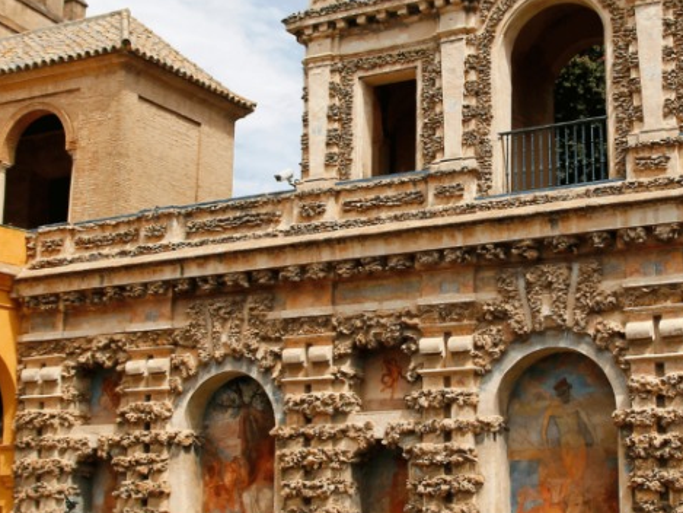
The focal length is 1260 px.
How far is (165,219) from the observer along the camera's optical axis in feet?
79.9

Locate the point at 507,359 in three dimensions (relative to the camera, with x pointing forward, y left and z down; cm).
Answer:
(1989, -264, 164)

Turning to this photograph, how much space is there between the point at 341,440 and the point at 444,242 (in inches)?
147

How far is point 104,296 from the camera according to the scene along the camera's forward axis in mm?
24584

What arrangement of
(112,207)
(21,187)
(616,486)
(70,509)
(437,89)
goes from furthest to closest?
(21,187)
(112,207)
(437,89)
(616,486)
(70,509)

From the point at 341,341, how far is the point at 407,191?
283cm

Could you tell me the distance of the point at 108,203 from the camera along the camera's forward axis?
1061 inches

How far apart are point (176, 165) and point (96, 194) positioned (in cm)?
224

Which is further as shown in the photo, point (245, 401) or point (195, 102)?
point (195, 102)

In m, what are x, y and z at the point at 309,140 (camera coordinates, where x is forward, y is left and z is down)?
(23.87, 0.59, -2.18)

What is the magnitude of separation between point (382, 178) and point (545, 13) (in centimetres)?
455

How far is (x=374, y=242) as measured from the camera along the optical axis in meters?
21.2

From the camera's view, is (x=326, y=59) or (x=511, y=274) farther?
(x=326, y=59)

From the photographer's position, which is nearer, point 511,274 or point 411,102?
point 511,274

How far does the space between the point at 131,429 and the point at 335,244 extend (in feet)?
17.6

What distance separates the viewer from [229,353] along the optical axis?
2278cm

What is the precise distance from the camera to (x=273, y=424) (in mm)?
22852

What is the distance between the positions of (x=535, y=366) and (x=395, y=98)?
24.3 feet

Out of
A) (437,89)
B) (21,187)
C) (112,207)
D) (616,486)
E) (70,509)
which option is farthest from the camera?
(21,187)

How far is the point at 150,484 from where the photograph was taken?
2288cm

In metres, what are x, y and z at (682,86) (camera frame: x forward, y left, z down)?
(20.16, -5.56, -2.78)

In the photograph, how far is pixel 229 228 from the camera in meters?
23.6

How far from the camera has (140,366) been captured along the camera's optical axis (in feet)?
77.6
